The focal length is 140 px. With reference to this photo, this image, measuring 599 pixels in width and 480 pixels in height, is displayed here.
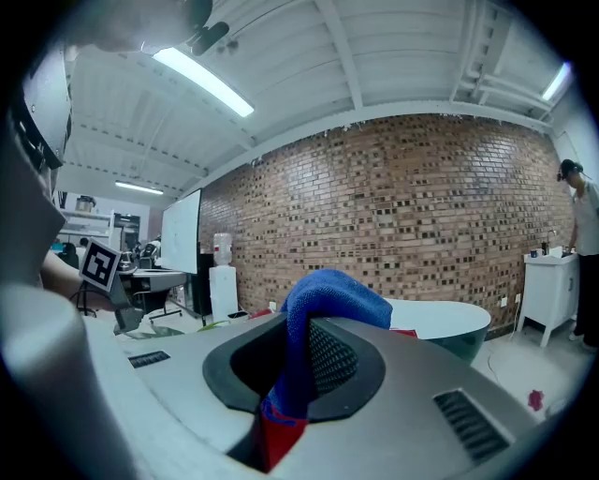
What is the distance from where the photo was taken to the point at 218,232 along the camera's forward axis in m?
2.505

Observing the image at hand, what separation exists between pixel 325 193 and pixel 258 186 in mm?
1099

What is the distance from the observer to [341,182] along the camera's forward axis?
60.49 inches

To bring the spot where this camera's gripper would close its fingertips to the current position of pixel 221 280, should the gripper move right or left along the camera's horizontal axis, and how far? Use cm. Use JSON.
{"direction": "left", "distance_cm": 109.2}

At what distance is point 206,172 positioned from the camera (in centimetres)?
313.0

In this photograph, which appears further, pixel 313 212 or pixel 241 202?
pixel 241 202

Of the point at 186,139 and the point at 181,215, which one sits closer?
the point at 181,215

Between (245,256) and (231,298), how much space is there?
2.243 feet

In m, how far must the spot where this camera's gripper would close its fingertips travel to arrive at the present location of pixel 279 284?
1.791

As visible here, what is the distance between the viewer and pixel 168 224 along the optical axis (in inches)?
70.94

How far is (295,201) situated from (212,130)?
2.085 m

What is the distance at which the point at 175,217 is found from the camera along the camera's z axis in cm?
167.9

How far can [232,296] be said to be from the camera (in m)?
1.970

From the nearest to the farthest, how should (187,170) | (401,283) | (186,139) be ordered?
1. (401,283)
2. (186,139)
3. (187,170)

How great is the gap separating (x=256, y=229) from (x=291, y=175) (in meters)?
0.909

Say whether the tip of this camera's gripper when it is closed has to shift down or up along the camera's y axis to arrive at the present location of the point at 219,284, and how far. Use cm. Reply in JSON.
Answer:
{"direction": "down", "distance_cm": 59.1}

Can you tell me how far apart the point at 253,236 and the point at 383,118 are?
7.966 feet

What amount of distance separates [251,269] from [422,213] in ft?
7.388

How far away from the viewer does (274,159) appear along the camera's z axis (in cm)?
201.5

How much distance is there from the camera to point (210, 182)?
9.360ft

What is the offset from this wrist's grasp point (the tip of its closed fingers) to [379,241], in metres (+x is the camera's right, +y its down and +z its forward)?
(0.833, -0.035, 1.210)

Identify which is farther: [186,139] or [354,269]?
[186,139]

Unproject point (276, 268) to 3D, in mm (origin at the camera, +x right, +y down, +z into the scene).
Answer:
(-275, 382, 1840)

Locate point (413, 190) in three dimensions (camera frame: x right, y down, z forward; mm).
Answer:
(1190, -502, 1184)

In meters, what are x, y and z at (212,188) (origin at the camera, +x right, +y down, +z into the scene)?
(-1.853, -1.113, 2.759)

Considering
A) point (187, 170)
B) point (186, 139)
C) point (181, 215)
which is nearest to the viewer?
point (181, 215)

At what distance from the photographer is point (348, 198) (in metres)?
1.485
